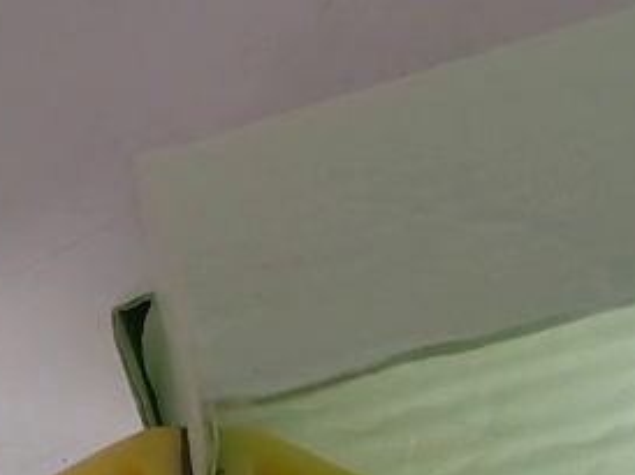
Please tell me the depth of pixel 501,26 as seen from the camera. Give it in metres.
Roughly 0.211 m.
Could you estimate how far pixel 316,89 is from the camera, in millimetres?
201 mm, roughly.
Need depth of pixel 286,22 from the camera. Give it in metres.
Pixel 286,22 sits about 0.200 m away.
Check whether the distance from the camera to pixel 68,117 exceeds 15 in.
No
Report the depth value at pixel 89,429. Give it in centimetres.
The camera is 19.1 cm from pixel 89,429.
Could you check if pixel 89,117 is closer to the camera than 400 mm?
Yes
